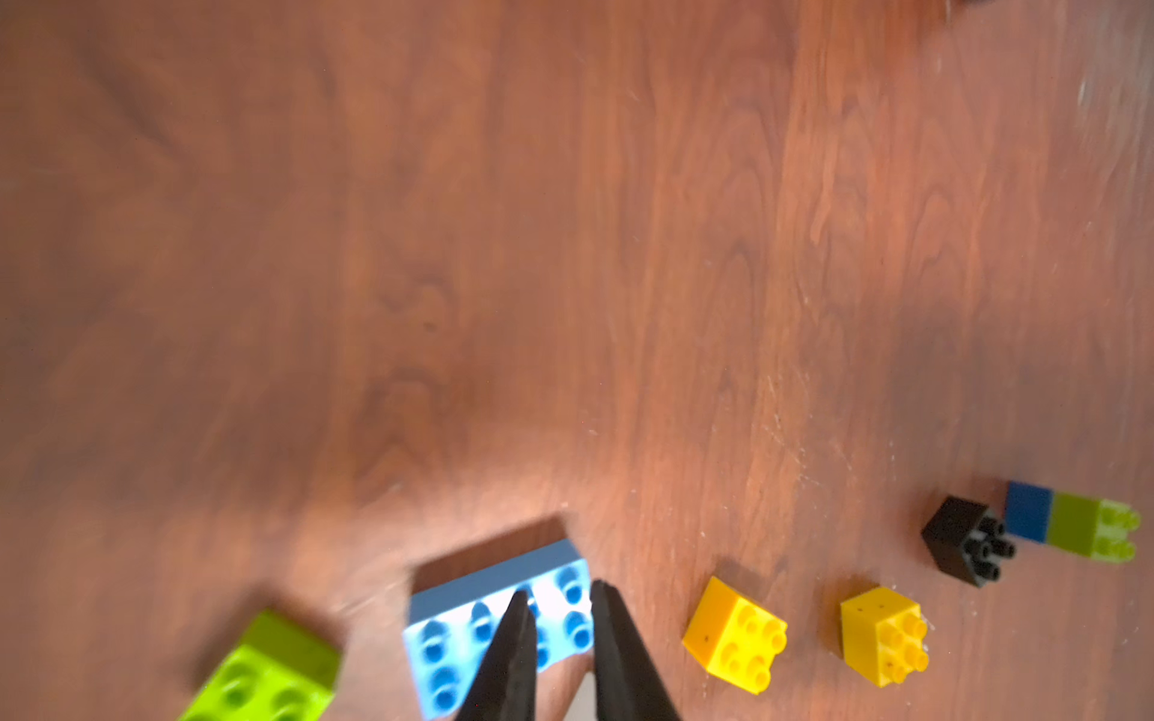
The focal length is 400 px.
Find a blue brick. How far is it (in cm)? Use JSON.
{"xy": [1028, 499], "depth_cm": 24.4}
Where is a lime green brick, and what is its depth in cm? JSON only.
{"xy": [274, 682], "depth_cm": 11.7}
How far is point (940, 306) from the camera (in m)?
0.227
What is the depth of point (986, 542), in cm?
21.6
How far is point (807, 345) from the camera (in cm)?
20.0
